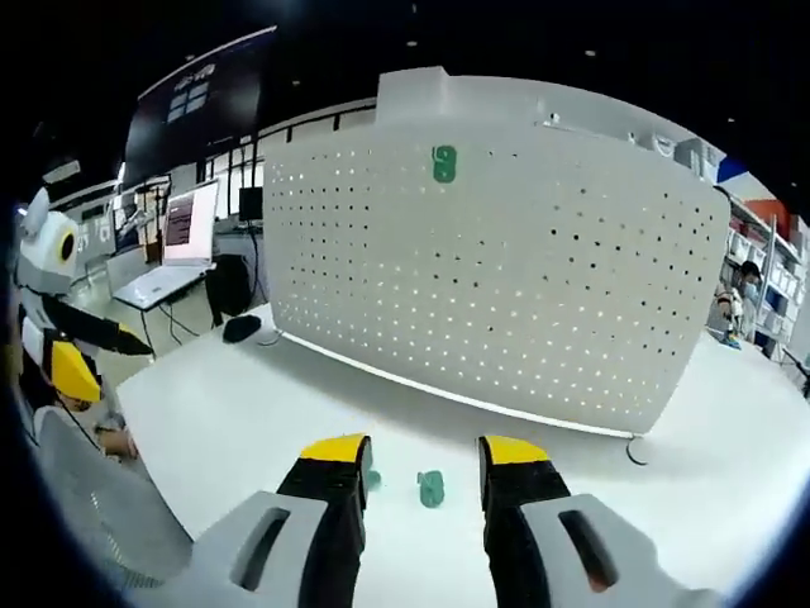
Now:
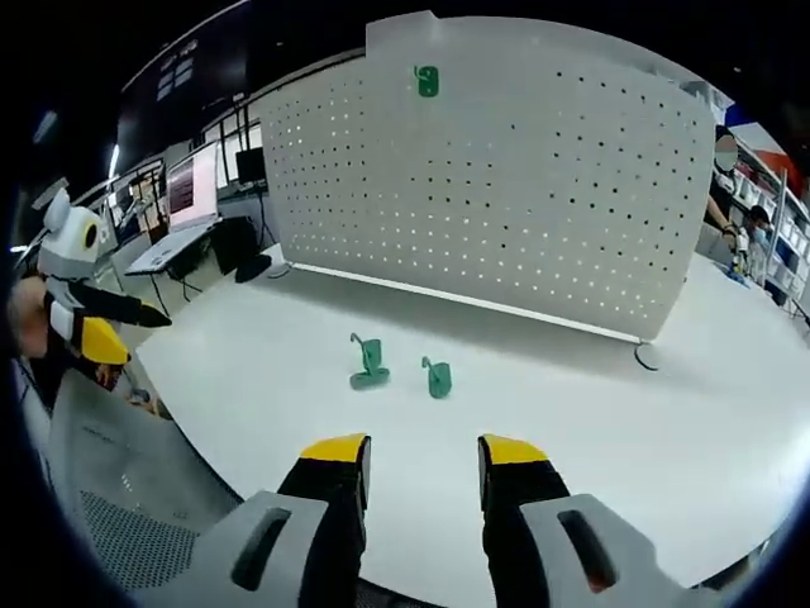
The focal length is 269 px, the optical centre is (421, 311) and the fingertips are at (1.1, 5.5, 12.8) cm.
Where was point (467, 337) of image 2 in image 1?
[457, 439]
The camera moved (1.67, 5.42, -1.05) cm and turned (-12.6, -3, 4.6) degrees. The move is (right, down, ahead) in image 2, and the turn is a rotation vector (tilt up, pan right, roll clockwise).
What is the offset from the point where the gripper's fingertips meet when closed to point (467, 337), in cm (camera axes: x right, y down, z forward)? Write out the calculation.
In image 1: (457, 439)
Lens distortion: too large to triangulate
Depth: about 34.5 cm
Right of the camera = (x - centre x) * depth / focal length = (467 - 421) * 34.5 / 269 = 5.9 cm
Down from the camera = (y - centre y) * depth / focal length = (337 - 311) * 34.5 / 269 = 3.3 cm
Offset = (right, down, depth) - fingertips = (5.9, 3.3, 34.5) - (1.1, 5.5, 12.8) = (4.8, -2.2, 21.7) cm
Would closing now pinch that exact spot? no
